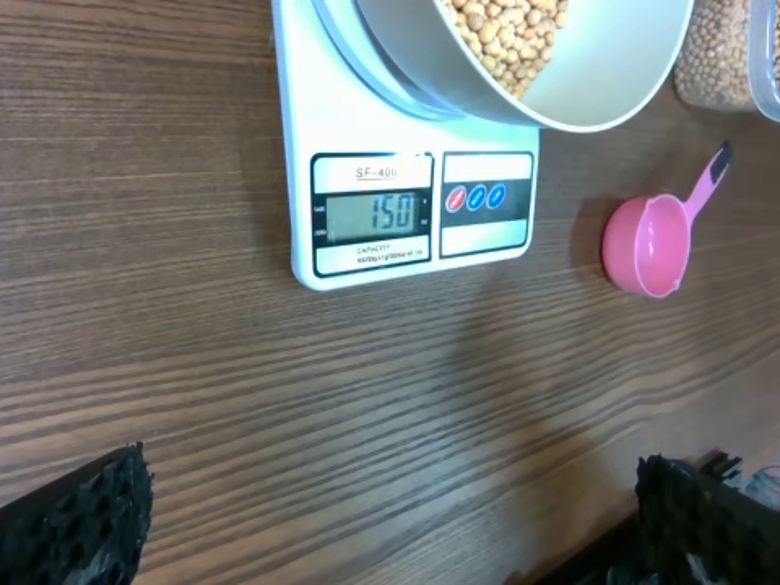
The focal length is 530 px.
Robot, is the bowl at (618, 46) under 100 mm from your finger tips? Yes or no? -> No
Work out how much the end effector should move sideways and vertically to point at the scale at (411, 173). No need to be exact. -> You'd go 2 mm right and 13 mm up.
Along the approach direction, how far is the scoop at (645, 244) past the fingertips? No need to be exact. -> About 297 mm.
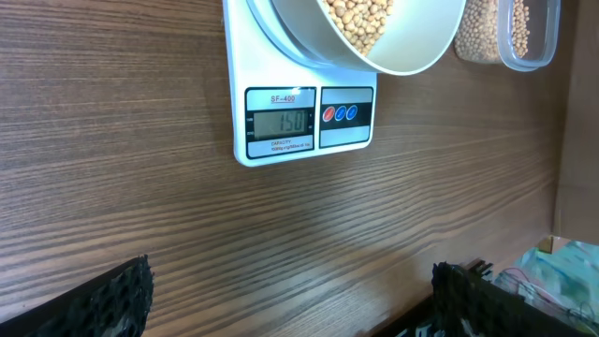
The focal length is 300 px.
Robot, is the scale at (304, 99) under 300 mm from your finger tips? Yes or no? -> Yes
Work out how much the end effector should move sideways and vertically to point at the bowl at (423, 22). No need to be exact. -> You'd go 100 mm right and 71 mm up.
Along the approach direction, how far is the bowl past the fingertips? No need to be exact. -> About 200 mm.
